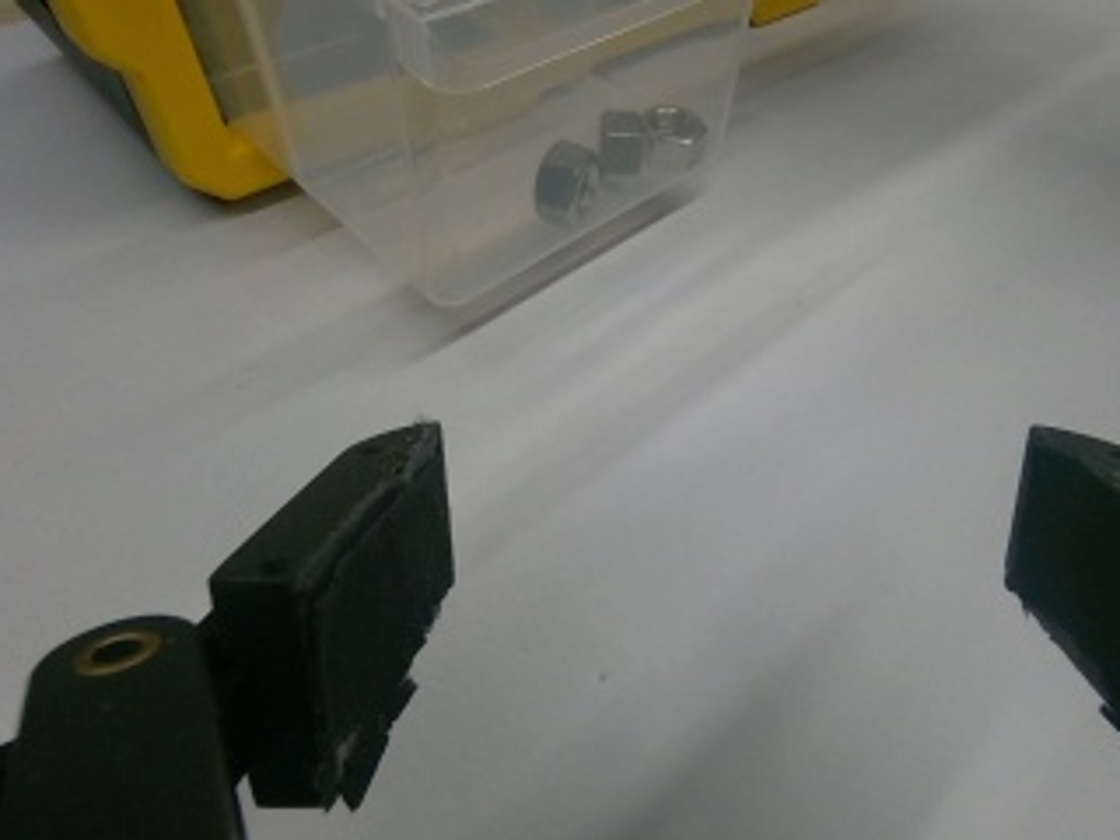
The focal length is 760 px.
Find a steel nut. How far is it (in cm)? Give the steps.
Position in the image: (568, 166)
Endpoints: (567, 141), (567, 225)
Apparent size = 225 - 141 = 84 px
Physical size ≈ 2.4 cm
Depth = focal length · physical size / apparent size = 760 · 2.4 / 84 = 21.7 cm
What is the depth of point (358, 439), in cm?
20.1
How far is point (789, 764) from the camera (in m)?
0.16
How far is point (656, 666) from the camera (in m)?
0.17
